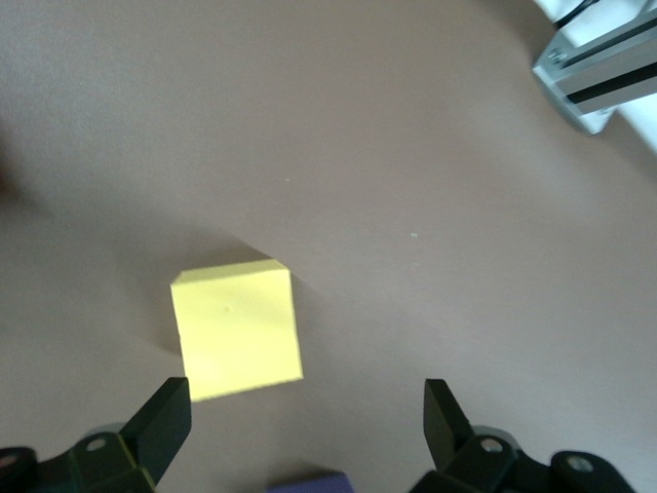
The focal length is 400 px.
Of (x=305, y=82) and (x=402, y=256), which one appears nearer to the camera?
(x=305, y=82)

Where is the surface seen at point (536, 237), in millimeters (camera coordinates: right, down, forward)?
(167, -11, 323)

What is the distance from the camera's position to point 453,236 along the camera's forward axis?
0.304 m

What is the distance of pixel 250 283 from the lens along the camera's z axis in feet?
0.685

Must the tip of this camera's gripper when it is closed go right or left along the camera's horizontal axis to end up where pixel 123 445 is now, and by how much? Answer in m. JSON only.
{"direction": "left", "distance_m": 0.045}

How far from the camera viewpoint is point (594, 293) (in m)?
0.343

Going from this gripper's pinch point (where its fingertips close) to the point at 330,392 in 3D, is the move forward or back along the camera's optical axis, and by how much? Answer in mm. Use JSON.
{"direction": "forward", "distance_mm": 123}

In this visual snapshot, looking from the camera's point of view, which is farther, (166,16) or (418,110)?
(418,110)

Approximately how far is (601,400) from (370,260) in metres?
0.256

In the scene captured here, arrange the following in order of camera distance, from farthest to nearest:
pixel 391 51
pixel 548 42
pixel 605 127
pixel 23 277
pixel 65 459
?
pixel 605 127, pixel 548 42, pixel 391 51, pixel 23 277, pixel 65 459

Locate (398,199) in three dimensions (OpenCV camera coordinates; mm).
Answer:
(49, -37, 291)

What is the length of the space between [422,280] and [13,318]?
266 millimetres

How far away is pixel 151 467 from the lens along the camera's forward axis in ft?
0.387

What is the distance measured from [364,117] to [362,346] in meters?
0.165

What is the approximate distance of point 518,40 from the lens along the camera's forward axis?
0.307 m

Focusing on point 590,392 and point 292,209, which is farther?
point 590,392

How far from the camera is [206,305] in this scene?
0.203 metres

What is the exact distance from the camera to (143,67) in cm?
24.3

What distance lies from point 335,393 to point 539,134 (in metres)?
0.259

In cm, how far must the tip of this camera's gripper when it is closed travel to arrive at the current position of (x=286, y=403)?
12.6

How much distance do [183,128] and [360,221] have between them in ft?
0.434

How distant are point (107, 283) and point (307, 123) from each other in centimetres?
16.5

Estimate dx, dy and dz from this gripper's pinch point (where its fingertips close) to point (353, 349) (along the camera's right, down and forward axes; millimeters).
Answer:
(26, 10, 126)

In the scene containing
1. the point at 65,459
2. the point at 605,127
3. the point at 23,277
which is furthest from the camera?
the point at 605,127

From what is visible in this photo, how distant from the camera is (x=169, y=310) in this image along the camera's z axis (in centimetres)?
25.6

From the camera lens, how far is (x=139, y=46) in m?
0.241

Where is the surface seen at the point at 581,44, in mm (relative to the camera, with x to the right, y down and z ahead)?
(198, -164, 313)
